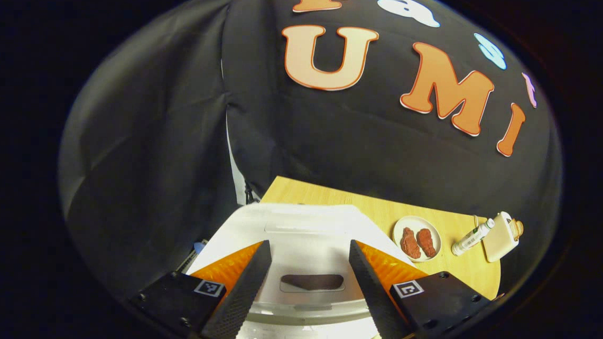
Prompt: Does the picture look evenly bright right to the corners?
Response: No, the corners are black.

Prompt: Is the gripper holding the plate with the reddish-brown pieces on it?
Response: No, that plate is resting on the table, away from the gripper's fingers.

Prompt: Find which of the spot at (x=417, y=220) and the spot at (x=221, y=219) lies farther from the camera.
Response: The spot at (x=221, y=219)

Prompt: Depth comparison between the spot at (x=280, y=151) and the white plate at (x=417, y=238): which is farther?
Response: The spot at (x=280, y=151)

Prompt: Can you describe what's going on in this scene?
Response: A gripper with black and orange fingers faces a light wooden table, with a large pale object with a slot in it in front of the fingers. On the table are a white plate with two reddish-brown pieces that look like meat, a white bottle and another pale item. Black fabric hangs behind, decorated with big letters, including an orange U, M and I.

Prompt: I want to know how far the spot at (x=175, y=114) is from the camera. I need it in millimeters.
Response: 442 millimetres

